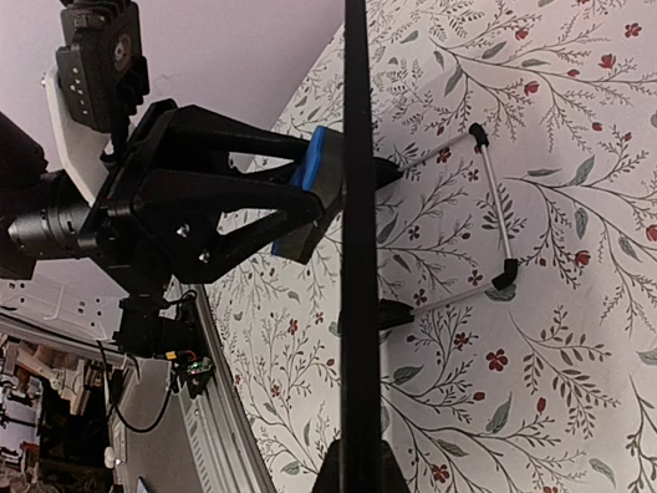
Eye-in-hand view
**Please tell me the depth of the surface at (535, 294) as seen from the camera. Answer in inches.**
Close to 10.6 in.

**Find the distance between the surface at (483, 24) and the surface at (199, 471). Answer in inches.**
About 26.9 in apart.

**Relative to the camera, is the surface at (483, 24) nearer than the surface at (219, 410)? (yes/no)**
yes

